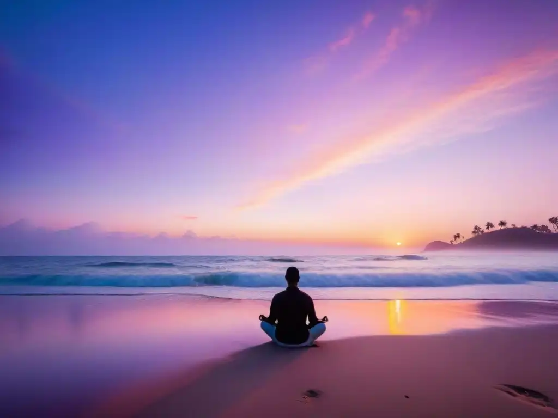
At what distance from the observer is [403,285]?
16.8 meters

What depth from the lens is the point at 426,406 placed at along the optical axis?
3.43 m

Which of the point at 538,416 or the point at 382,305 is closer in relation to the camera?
the point at 538,416

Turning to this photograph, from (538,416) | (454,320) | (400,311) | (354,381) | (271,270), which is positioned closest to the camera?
(538,416)

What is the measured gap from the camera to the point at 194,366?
190 inches

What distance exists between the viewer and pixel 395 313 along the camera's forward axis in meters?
8.84

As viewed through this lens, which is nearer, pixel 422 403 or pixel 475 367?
pixel 422 403

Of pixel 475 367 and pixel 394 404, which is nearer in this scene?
pixel 394 404

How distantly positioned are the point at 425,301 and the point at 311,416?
9.27 metres

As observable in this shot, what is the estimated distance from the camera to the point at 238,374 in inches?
177

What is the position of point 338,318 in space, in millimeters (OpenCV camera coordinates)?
(1545, 2869, 8164)

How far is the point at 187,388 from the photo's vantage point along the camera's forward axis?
400cm

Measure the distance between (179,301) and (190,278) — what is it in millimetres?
9811

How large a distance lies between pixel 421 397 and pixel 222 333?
14.0 ft

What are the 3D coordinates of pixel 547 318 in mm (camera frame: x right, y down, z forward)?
(6825, 2792, 7945)

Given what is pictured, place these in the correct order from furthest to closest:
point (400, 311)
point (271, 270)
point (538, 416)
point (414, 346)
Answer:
1. point (271, 270)
2. point (400, 311)
3. point (414, 346)
4. point (538, 416)

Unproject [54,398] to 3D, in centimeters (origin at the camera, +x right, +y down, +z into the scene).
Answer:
(-272, 230, 379)

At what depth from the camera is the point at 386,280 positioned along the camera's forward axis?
18.1 m

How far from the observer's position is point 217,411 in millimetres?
3383

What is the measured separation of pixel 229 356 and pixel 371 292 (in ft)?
32.9

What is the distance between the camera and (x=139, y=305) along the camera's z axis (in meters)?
10.4

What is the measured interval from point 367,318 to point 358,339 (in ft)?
7.05

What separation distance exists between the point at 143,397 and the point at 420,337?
16.7ft
